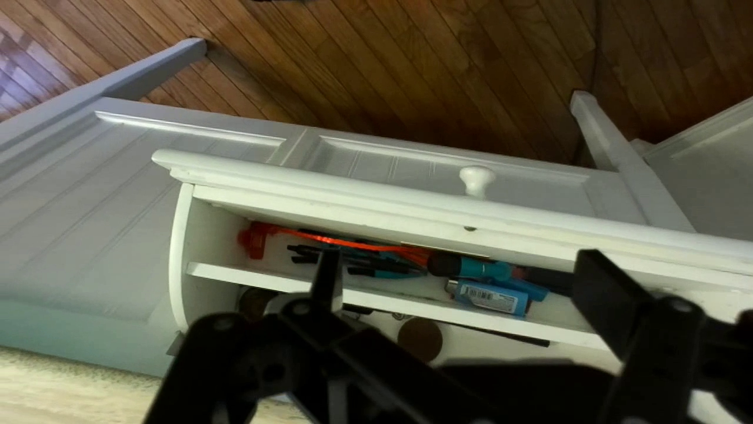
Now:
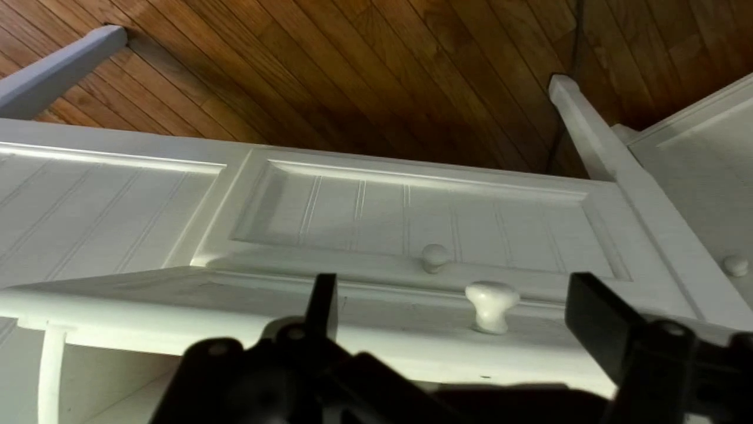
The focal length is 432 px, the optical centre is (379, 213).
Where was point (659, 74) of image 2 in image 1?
[677, 94]
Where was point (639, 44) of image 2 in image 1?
[656, 65]
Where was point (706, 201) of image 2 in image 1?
[712, 202]
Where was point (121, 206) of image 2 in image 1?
hidden
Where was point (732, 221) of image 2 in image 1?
[734, 219]
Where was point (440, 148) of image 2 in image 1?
hidden
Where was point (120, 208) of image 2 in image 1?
hidden
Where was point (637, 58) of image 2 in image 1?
[655, 78]
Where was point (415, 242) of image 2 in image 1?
hidden
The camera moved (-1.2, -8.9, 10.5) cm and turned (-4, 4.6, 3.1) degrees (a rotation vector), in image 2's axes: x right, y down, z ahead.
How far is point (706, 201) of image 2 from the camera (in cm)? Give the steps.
Match in image 1: (712, 202)
Lens distortion: small
Without the rotation = (712, 202) rotated by (4, -4.6, -3.1) degrees = (660, 157)
Disparity in x = 660 − 706 = -46 px
Pixels from centre = 660 − 379 = 281 px
Depth = (focal length × move right − pixels from centre × move ahead) / disparity = (432 × (-1.2) − 281 × 10.5) / (-46) = (-518.4 − 2950.5) / (-46) = -3468.9 / (-46) = 75.4 cm
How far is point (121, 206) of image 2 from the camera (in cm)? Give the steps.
Match in image 1: hidden, so can't triangulate
Depth ≈ 47.3 cm
